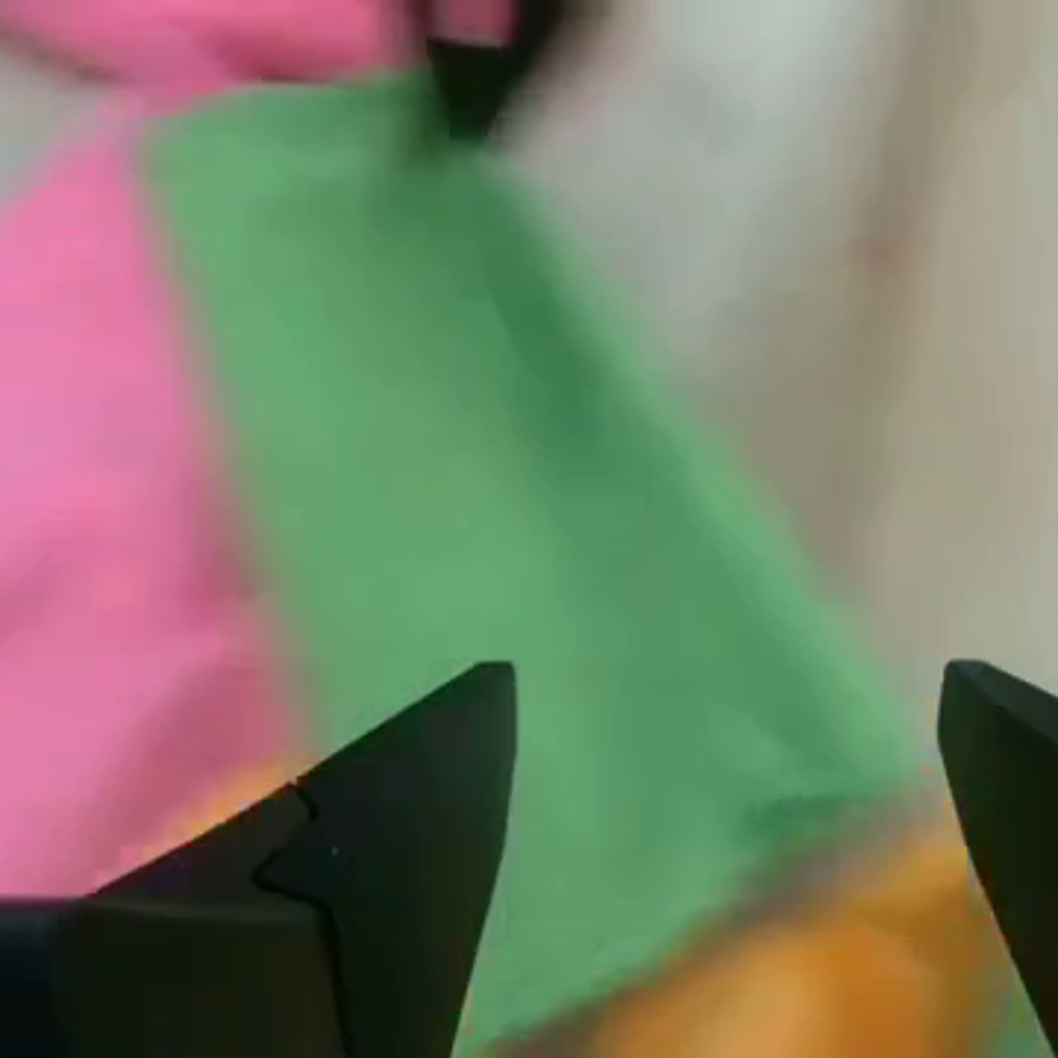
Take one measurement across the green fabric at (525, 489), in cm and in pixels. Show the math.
Physical size ≈ 9.3 cm
Edges: (277, 609), (687, 412)
Size in the image = sqrt((687 - 277)^2 + (609 - 412)^2) = 455 px
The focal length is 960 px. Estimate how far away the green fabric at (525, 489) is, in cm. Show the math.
Depth = focal length * physical size / size in the image = 960 * 9.3 / 455 = 19.6 cm
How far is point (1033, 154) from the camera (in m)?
0.274
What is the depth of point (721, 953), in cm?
16.8
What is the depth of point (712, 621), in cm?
18.7
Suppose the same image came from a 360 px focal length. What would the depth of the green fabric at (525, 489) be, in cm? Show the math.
Depth = focal length * physical size / size in the image = 360 * 9.3 / 455 = 7.4 cm
